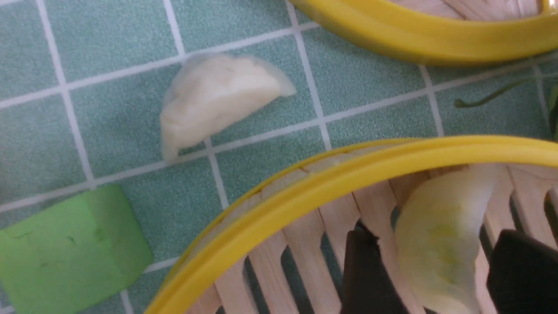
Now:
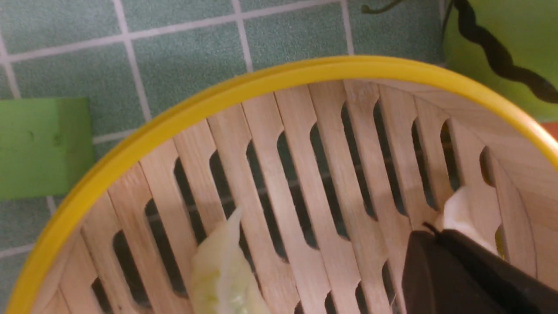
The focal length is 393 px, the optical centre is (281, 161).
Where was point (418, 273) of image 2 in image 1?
on the gripper
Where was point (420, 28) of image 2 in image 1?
[519, 114]
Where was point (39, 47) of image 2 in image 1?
[126, 168]
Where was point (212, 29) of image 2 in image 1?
[294, 135]
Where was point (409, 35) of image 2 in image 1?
[506, 122]
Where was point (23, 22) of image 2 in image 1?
[111, 145]
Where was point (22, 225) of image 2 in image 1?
out of view
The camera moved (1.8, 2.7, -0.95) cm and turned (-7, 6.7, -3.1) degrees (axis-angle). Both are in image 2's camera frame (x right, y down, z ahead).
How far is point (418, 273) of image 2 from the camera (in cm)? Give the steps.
Same point in image 1: it moves with the camera, so can't triangulate
Depth ≈ 10.3 cm
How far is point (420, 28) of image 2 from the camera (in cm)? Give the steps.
Same point in image 1: (519, 114)
Lens distortion: small
Without the rotation = (519, 114) rotated by (7, -6.7, 3.1) degrees = (467, 80)
Disparity in y = 80 - 28 = 52 px
Pixels from centre = 80 - 161 = -81 px
Depth = (focal length · move down - pixels from centre · move ahead) / disparity = (393 · 2.7 - (-81) · (-0.95)) / 52 = (1061.1 - 76.95) / 52 = 984.15 / 52 = 18.9 cm
